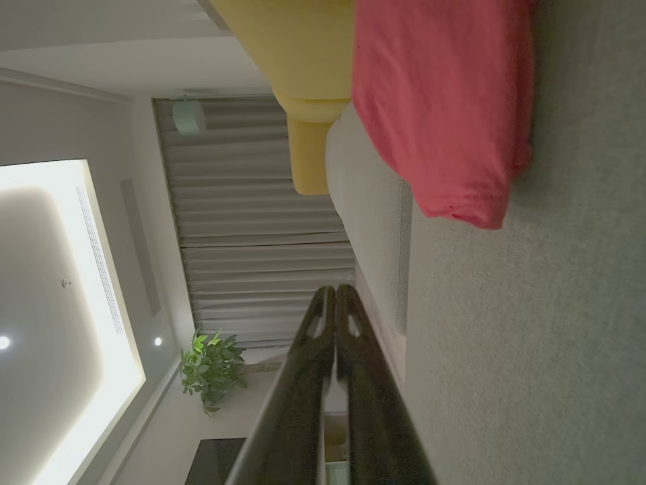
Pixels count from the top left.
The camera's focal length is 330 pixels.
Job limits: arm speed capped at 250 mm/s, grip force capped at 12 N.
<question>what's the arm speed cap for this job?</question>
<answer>250 mm/s</answer>
<question>Tell me if pixel (255, 196) is farther away than the garment at (441, 102). Format: JSON</question>
<answer>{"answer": true}</answer>
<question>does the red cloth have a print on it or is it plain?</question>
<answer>It looks plain red with no print, just some creases.</answer>
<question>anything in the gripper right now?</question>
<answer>no, nothing held</answer>
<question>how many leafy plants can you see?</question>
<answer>There is one leafy plant.</answer>
